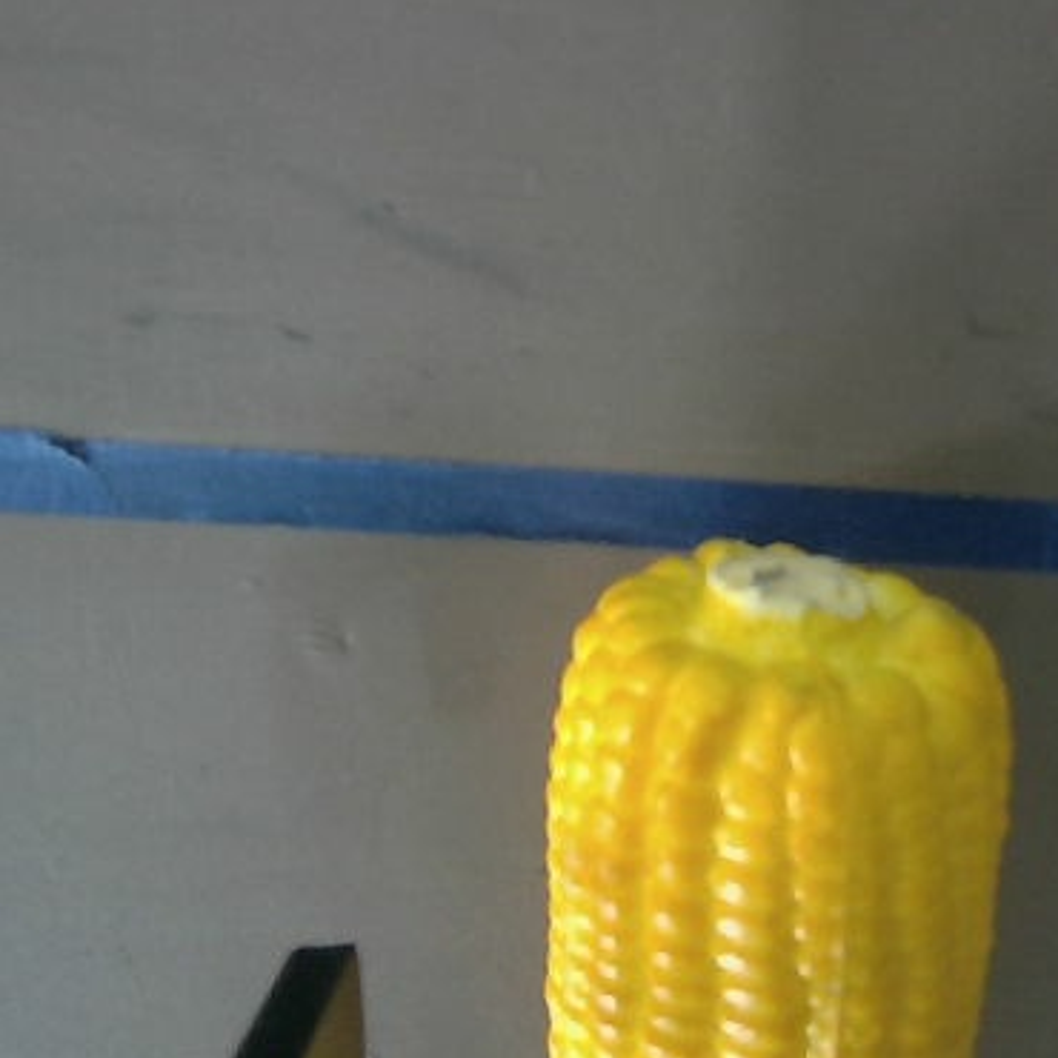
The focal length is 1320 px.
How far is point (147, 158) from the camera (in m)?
0.15
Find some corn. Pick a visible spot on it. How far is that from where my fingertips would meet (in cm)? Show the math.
Where the fingertips would meet: at (744, 974), depth ≈ 16.0 cm
Corn: at (779, 793), depth ≈ 13.2 cm
Ahead = object depth − fingertip depth = 13.2 − 16.0 = -2.8 cm
Right of the fingertips ≈ 0.1 cm
Down from the fingertips ≈ -2.8 cm
Distance = √(ahead² + right² + down²) = √((-2.8)² + 0.1² + (-2.8)²) = 4.0 cm
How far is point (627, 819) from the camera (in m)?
0.14
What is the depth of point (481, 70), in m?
0.15
